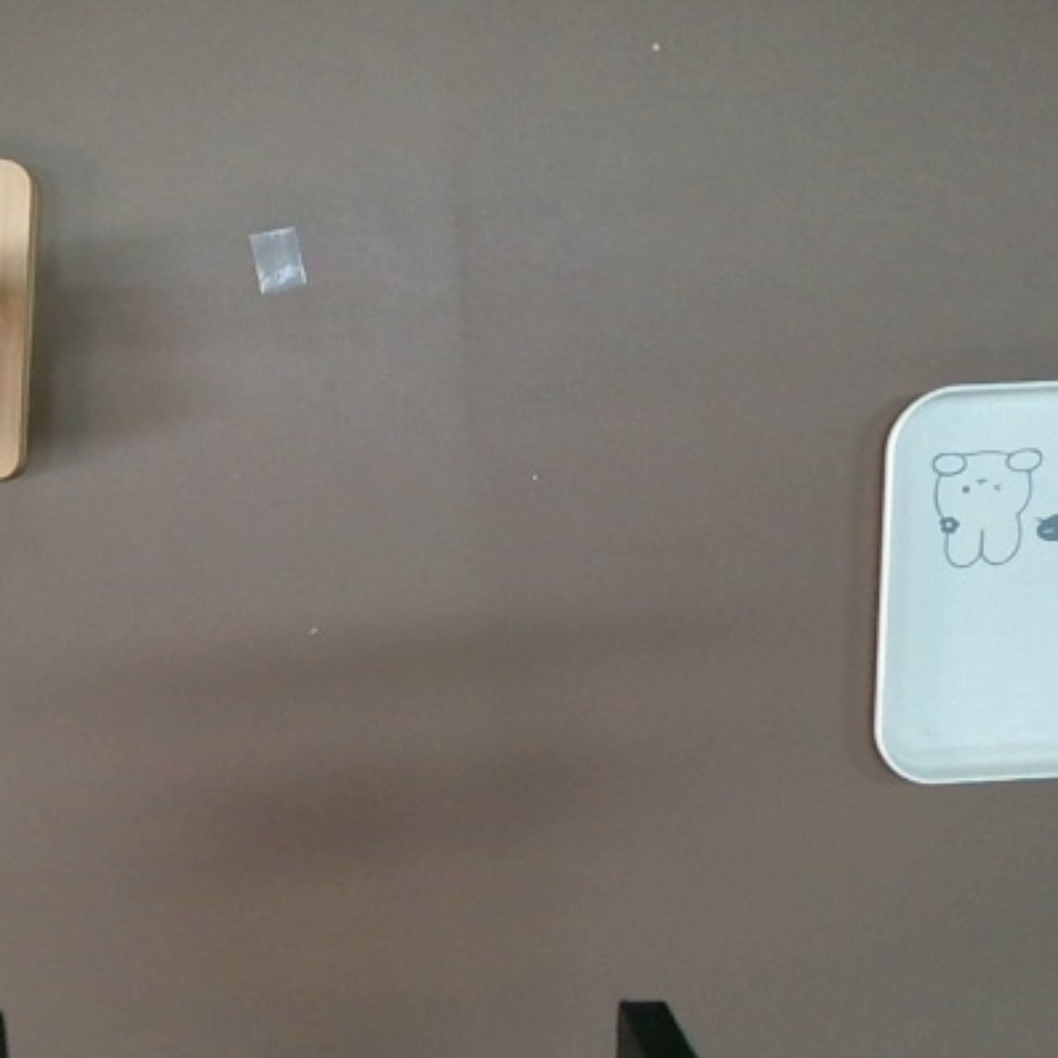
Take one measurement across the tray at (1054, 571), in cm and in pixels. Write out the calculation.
Actual size ≈ 21.9 cm
Opposite edges: (1051, 385), (1051, 776)
Size in the image = 776 - 385 = 391 px
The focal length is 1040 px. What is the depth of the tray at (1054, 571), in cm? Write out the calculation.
Distance = focal length * actual size / size in the image = 1040 * 21.9 / 391 = 58.3 cm
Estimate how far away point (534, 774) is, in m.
0.585
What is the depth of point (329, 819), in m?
0.589
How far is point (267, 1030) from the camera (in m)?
0.615
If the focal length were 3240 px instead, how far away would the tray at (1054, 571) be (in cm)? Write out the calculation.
Distance = focal length * actual size / size in the image = 3240 * 21.9 / 391 = 181.5 cm
